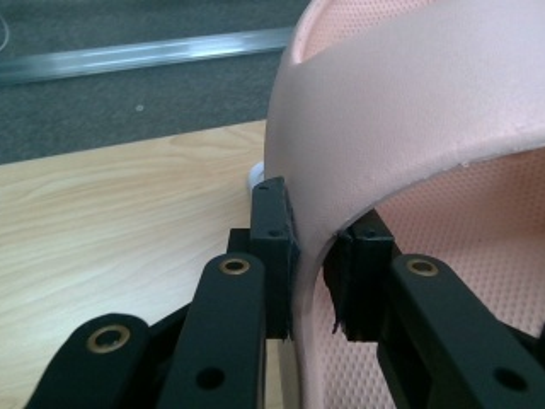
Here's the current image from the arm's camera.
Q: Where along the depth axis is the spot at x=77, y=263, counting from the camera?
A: About 30.7cm
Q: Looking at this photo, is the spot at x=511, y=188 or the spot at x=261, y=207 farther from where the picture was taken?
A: The spot at x=511, y=188
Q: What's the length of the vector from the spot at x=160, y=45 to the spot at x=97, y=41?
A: About 19.4cm
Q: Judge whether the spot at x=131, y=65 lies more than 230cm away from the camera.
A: No
